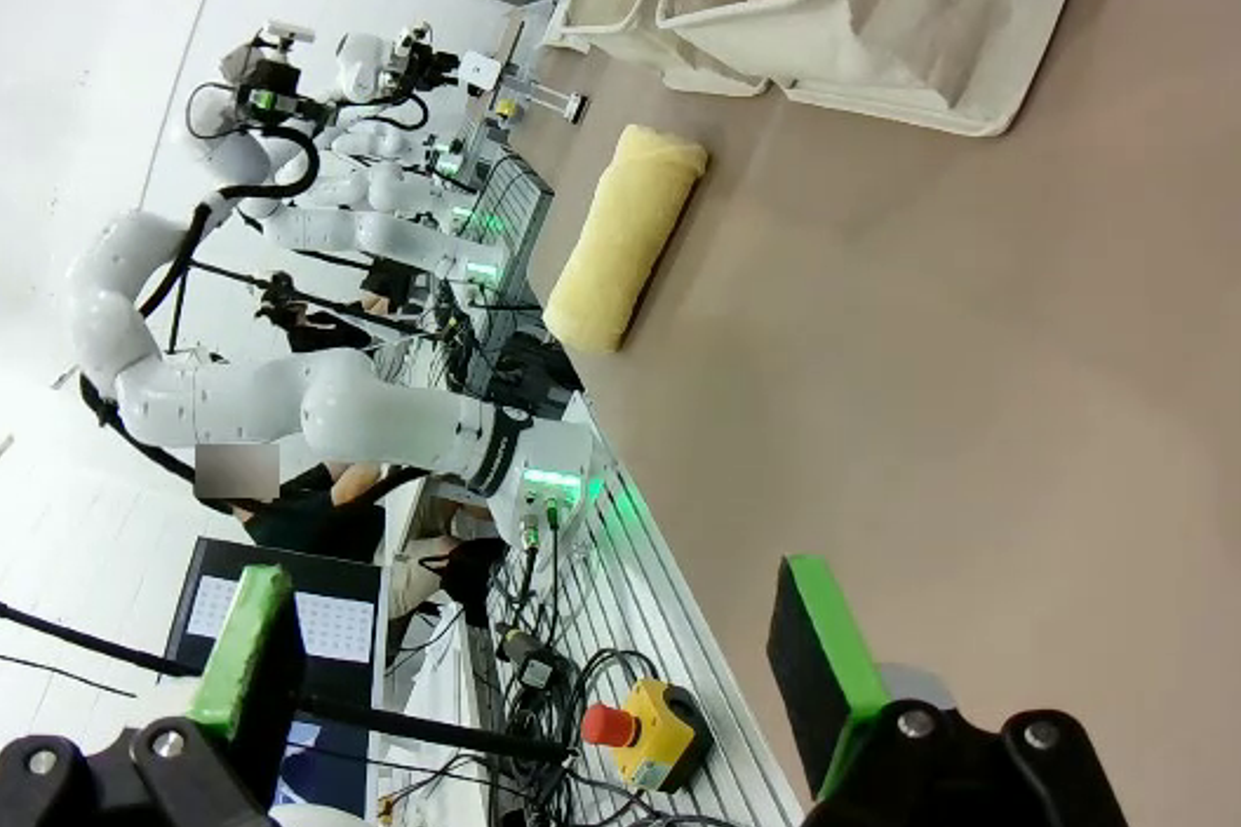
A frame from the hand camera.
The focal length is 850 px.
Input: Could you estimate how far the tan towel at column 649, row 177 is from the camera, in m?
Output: 0.726 meters
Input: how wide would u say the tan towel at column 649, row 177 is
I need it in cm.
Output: 7.0 centimeters
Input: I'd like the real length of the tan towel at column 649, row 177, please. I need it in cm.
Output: 21.1 centimeters
